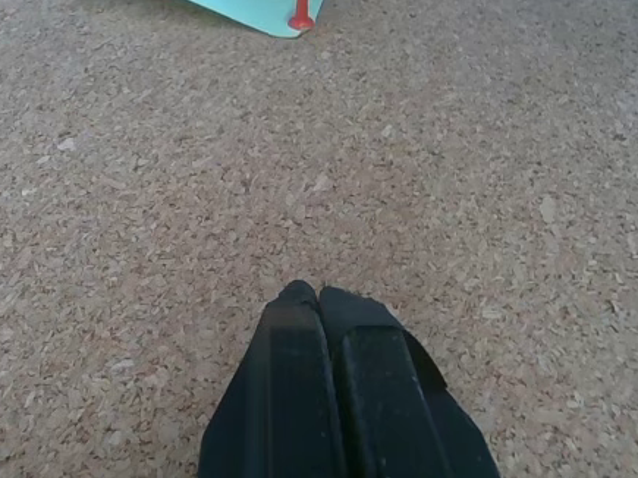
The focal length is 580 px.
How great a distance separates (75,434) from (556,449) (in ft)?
0.260

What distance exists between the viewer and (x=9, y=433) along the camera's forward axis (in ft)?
0.299

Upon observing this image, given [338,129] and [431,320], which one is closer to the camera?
[431,320]

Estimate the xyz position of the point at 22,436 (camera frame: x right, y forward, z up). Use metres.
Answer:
(-0.049, 0.091, -0.033)

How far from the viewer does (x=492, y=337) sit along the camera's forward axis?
111mm

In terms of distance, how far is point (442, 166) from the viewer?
14.1 cm

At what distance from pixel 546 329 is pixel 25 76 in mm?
144

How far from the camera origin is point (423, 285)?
0.117 meters

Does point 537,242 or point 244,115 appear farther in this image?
point 244,115

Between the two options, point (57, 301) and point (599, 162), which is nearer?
point (57, 301)

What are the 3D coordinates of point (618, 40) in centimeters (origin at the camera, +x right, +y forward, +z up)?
(8.9, 18.3, 6.0)

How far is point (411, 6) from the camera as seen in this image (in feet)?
0.624

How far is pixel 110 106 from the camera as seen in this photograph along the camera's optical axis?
14.8cm

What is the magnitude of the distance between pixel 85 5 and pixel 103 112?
0.058 metres

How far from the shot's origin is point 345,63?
167 millimetres

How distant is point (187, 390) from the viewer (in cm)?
9.9

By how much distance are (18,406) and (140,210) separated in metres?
0.048
